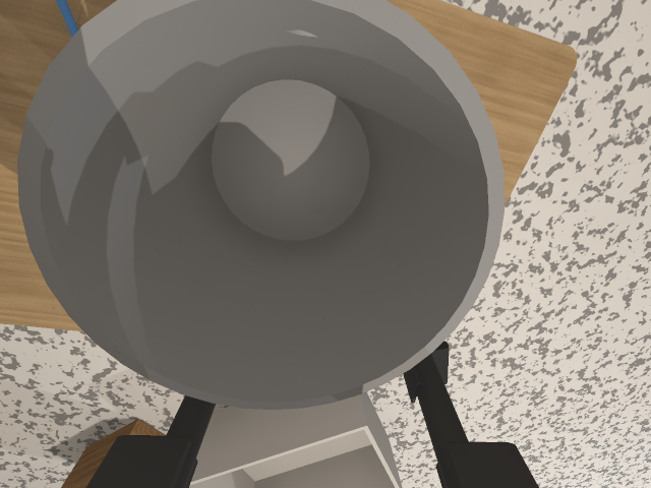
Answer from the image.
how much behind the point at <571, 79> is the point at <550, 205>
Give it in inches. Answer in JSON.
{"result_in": 1.2}

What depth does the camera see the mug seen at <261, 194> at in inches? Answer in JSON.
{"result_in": 5.6}

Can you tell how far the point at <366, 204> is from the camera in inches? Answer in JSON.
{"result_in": 5.4}

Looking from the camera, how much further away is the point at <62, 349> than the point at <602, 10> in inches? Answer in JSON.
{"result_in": 2.1}

